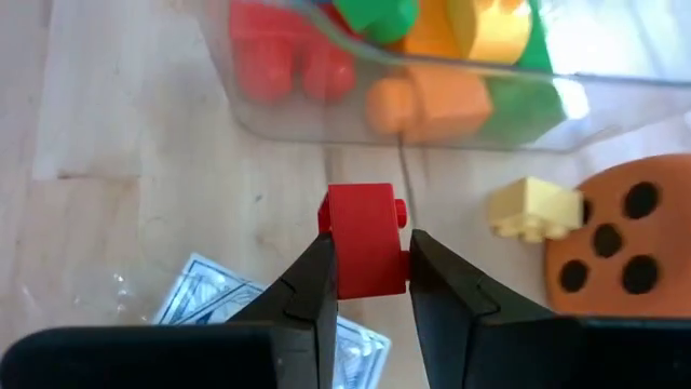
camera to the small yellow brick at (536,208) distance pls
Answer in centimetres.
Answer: 17.3 centimeters
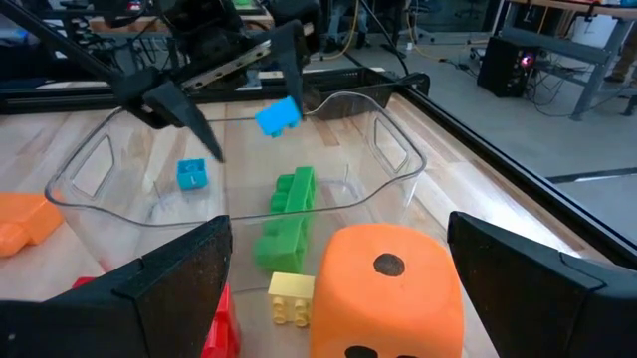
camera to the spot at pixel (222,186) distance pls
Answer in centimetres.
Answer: 38.7 centimeters
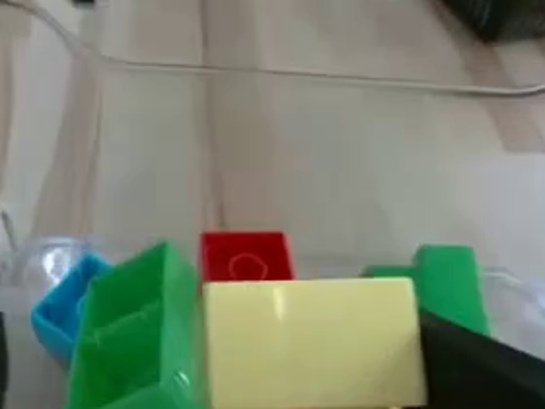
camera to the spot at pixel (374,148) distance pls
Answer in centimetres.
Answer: 32.3 centimeters
